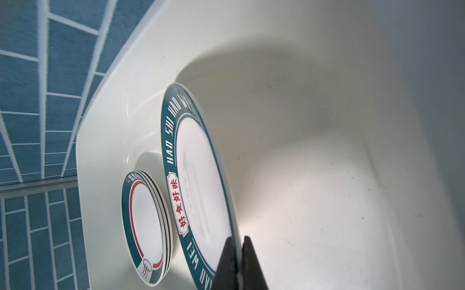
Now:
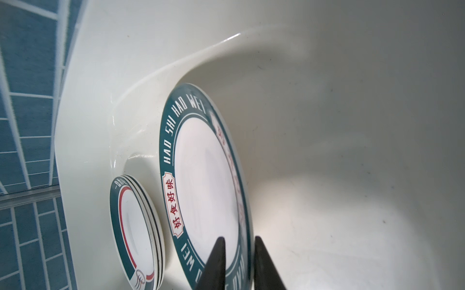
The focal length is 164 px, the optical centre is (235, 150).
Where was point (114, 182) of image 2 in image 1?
[128, 176]
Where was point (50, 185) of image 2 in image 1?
[61, 176]
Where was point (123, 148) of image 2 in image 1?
[138, 145]
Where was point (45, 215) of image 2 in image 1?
[55, 205]
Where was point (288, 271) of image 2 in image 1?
[284, 259]
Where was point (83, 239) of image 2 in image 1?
[96, 227]
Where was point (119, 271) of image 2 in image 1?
[126, 260]
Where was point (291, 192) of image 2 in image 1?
[289, 191]
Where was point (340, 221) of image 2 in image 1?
[328, 217]
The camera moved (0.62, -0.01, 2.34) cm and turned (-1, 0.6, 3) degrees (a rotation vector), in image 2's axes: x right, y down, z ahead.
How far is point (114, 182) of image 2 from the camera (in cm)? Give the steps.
Same point in image 1: (128, 176)
Lens distortion: small
Corrected for the turn = (128, 176) rotated by (1, -0.6, -3) degrees = (127, 179)
Disparity in x = 127 − 114 = 13 px
Pixels from centre = 127 − 235 = -108 px
Depth = (focal length × move right − pixels from centre × move ahead) ÷ disparity = (164 × 0.62 − (-108) × 2.34) ÷ 13 = (101.68 − (-252.72)) ÷ 13 = 354.4 ÷ 13 = 27.3 cm
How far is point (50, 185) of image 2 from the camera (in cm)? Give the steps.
Same point in image 1: (61, 176)
Lens distortion: small
Corrected for the turn = (61, 176) rotated by (1, -0.6, -3) degrees = (59, 183)
Disparity in x = 59 − 50 = 9 px, too small to triangulate
Estimated depth ≈ 51.9 cm
